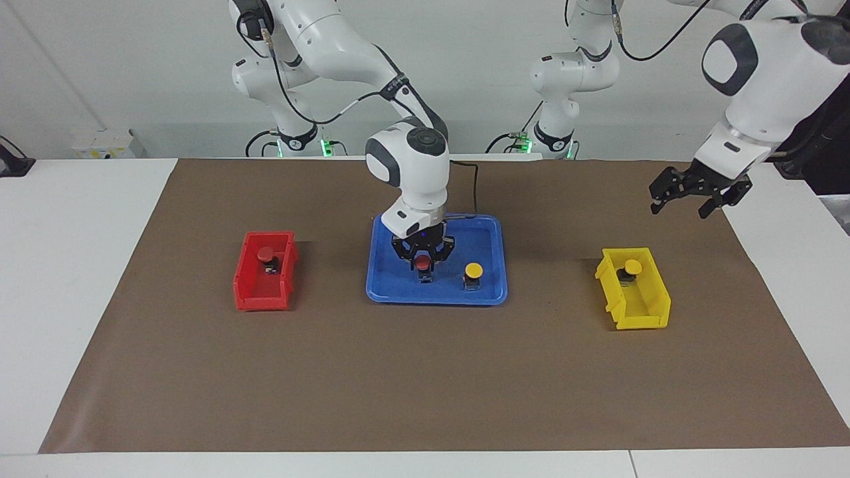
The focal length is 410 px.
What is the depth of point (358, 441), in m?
0.788
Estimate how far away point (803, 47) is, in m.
0.495
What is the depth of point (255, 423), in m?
0.807
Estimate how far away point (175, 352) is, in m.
0.884
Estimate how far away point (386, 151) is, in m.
0.737
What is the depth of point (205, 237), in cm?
105.9
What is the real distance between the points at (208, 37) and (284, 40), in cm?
80.8
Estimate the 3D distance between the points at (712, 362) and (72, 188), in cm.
168.8
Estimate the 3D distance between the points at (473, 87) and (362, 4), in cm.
55.7
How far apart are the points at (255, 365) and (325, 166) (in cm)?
60.0
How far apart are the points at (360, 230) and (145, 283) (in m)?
0.526
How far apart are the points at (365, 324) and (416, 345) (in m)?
0.127
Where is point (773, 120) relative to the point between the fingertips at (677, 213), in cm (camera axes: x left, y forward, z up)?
0.4, -22.0, 11.3
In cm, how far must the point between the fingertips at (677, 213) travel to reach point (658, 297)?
24.8
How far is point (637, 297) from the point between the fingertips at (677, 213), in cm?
27.7
